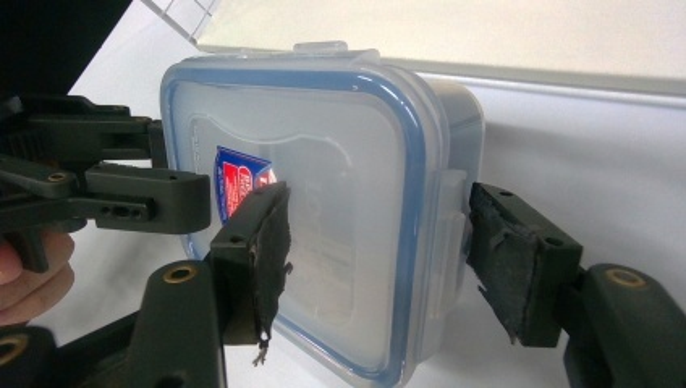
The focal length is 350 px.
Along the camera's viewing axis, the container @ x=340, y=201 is 9.0cm out.
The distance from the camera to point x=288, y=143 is 9.9cm.
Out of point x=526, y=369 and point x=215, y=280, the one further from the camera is point x=526, y=369.
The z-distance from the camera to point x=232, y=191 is 12.7cm.
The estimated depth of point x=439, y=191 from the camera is 7.8cm.
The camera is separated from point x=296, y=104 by 9.4cm.
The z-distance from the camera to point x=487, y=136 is 16.0cm.
